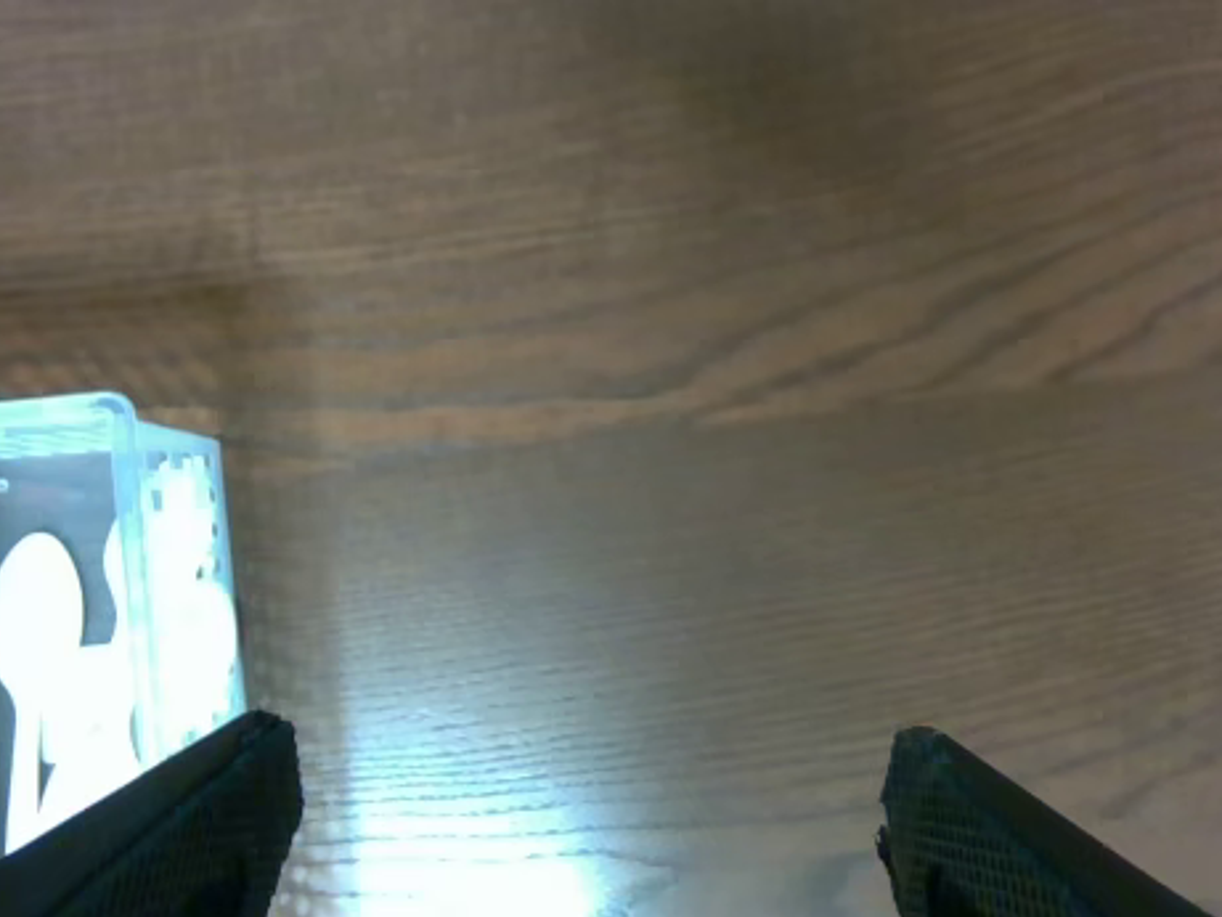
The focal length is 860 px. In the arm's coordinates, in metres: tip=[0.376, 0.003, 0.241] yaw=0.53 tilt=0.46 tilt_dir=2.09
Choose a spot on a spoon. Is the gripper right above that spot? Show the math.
Spoon: pixel (30, 637)
Where the gripper would land: (584, 577)
Offset right in the picture: about -0.221 m
Offset up in the picture: about -0.026 m
Picture right, in the arm's axes = (cos(yaw), sin(yaw)) = (cos(0.53), sin(0.53)) = (0.863, 0.506)
Picture up, in the arm's axes = (-sin(yaw), cos(yaw)) = (-0.506, 0.863)
Move = offset right * picture right + offset up * picture up = -0.221 * (0.863, 0.506) + (-0.026) * (-0.506, 0.863) = (-0.178, -0.134) m
Goal = tip + move = (0.376, 0.003) + (-0.178, -0.134) = (0.198, -0.131) m
Length of the move = sqrt((-0.178)^2 + (-0.134)^2) = 0.223 m
Lined up (within 0.02 m)? 0.223 >= 0.02, so no
